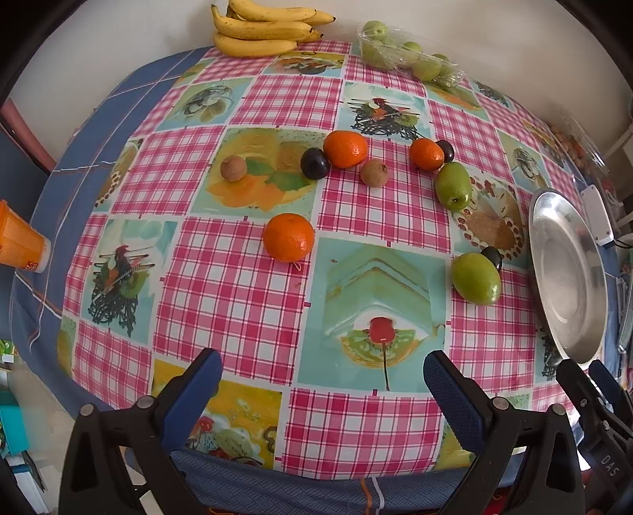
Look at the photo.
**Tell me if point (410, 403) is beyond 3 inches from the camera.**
yes

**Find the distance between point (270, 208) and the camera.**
I'd say 0.197 metres.

